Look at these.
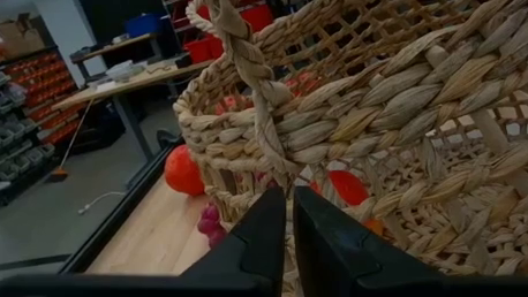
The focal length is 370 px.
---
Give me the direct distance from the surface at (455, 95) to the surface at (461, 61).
1.0 cm
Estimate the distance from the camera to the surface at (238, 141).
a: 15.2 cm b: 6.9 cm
a
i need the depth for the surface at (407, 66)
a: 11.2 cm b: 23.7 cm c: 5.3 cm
a
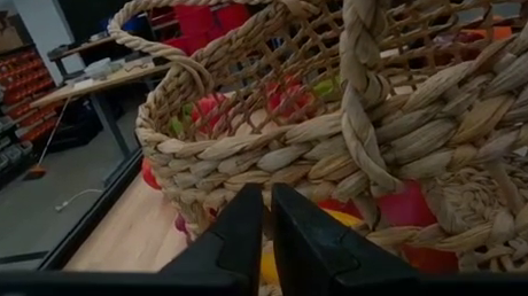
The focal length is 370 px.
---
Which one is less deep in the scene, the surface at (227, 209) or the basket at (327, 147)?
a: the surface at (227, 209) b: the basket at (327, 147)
a
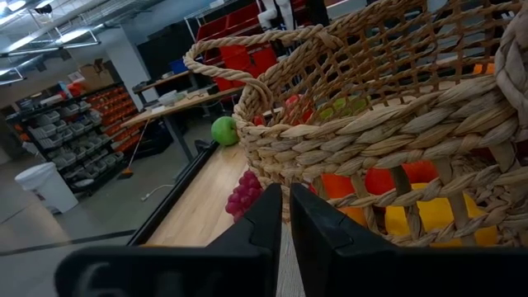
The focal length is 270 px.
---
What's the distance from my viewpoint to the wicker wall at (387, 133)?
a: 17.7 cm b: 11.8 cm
b
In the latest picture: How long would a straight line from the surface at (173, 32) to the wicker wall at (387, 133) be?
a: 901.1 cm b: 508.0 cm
b
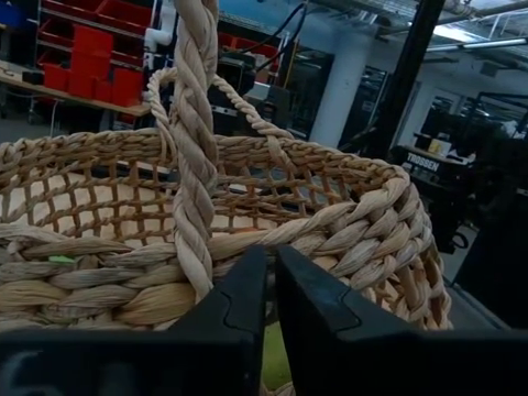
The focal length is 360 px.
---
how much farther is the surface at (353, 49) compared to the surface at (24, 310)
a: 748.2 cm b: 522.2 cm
b
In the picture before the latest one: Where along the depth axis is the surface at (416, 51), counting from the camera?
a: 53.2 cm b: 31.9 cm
b
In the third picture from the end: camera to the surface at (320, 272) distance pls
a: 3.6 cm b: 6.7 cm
b
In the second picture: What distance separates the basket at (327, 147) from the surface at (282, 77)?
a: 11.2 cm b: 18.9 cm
b
